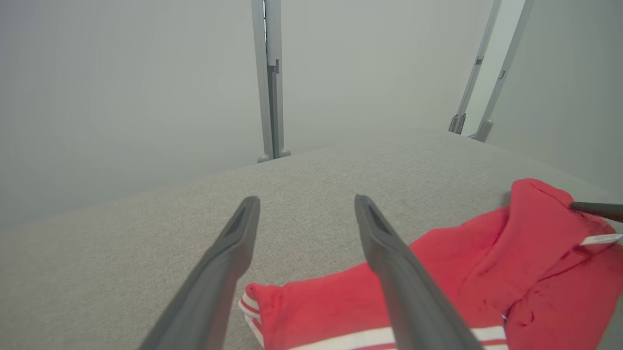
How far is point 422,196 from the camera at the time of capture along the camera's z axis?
32.6cm

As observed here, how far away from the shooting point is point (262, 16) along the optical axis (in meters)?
0.558

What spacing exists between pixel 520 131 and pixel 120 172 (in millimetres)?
1406

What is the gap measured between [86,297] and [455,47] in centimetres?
127.2

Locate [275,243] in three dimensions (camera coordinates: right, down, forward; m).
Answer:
(-0.038, 0.060, 0.249)

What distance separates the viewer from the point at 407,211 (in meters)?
0.297

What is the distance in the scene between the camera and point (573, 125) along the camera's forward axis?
2.705 ft

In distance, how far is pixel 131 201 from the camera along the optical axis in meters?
0.330

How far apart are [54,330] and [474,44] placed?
1423 millimetres

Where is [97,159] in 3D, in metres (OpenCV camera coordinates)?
(-0.471, -0.057, 0.507)

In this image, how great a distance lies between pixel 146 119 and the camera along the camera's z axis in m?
0.525

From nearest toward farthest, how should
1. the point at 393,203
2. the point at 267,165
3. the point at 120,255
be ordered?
the point at 120,255, the point at 393,203, the point at 267,165

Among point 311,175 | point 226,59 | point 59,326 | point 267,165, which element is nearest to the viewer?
point 59,326

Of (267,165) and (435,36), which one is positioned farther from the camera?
(435,36)

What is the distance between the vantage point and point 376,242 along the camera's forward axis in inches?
3.15

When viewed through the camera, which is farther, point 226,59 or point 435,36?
point 435,36

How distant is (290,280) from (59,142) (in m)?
0.575

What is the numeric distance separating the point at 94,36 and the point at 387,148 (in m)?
0.593

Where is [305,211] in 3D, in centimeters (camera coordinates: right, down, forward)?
(-0.7, 3.2, 29.4)

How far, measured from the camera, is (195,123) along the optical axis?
1.922ft

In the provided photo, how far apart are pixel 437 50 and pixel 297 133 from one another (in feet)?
2.138

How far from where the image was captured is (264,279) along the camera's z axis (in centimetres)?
21.4

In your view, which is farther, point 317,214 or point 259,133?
point 259,133
